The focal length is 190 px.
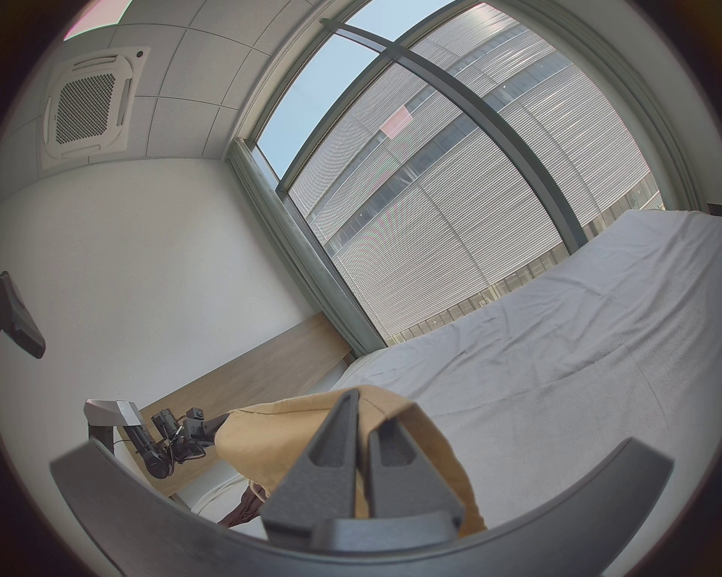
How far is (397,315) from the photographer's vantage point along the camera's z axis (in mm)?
1391

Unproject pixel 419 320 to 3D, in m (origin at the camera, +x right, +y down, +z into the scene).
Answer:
(0.408, 0.215, 1.315)

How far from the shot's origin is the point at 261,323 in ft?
4.005

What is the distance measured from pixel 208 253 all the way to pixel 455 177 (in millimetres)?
1720

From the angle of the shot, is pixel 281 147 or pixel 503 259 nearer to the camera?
pixel 503 259

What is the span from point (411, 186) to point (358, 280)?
771 millimetres

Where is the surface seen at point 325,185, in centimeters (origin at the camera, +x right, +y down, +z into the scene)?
(-28.2, -83.8, 144.7)

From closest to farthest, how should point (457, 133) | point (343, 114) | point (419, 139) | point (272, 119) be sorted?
point (457, 133) → point (419, 139) → point (343, 114) → point (272, 119)

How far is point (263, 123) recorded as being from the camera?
5.083 ft

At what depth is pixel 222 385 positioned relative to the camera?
815mm

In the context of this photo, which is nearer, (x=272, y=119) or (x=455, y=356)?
(x=455, y=356)

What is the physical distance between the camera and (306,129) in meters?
1.365

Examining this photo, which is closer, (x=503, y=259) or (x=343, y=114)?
(x=503, y=259)

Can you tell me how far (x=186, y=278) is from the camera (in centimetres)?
99.7

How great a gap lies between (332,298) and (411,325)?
0.606 metres

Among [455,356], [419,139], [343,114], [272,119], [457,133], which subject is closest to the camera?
[455,356]

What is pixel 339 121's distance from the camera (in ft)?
3.986

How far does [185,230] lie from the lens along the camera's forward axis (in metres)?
1.119

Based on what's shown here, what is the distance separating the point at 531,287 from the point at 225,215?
2.161m

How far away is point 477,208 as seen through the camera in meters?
0.962

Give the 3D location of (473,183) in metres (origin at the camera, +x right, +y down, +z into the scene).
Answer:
(0.642, -0.603, 0.929)

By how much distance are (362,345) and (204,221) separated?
63.50 inches

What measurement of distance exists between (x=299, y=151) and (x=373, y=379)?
1.766m
